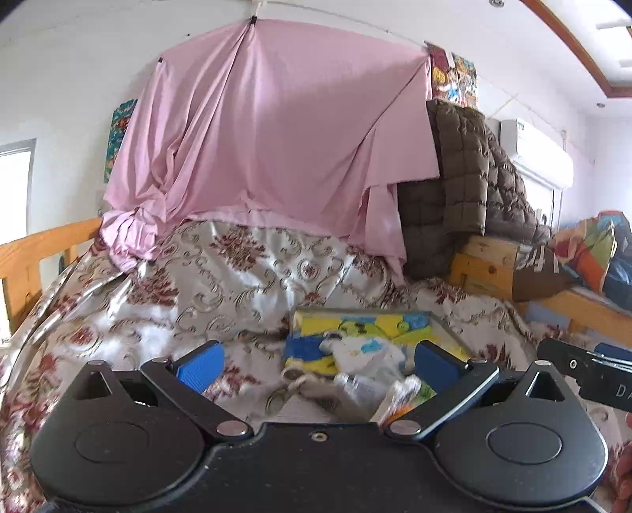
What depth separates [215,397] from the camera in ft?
1.177

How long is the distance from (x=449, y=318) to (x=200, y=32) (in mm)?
1494

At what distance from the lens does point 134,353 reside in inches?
13.85

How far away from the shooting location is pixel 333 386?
33.4 cm

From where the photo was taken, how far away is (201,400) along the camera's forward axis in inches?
2.75

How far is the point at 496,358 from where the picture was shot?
19.88 inches

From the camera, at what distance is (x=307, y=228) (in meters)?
0.938

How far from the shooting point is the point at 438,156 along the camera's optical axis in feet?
2.907

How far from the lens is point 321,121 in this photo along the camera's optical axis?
44.09 inches

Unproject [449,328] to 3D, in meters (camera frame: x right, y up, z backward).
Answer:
(0.301, -0.128, -0.632)

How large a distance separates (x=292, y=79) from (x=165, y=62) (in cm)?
58.3

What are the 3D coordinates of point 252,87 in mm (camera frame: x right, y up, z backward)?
(-275, 753, -1004)

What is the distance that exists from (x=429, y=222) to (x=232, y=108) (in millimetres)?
864

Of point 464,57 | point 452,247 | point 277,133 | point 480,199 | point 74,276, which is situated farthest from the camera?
point 464,57

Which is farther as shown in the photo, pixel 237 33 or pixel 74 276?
pixel 237 33

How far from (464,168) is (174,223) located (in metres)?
0.965

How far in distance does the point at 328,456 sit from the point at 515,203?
1130 mm

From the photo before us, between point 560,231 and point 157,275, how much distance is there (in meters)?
1.021

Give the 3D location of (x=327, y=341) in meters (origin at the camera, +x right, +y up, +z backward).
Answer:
(0.014, -0.134, -0.564)

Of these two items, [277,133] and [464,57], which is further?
[464,57]

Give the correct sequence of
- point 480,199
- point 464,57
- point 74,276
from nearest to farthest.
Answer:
point 74,276 < point 480,199 < point 464,57

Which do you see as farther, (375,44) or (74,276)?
(375,44)

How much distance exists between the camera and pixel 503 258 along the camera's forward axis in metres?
0.728
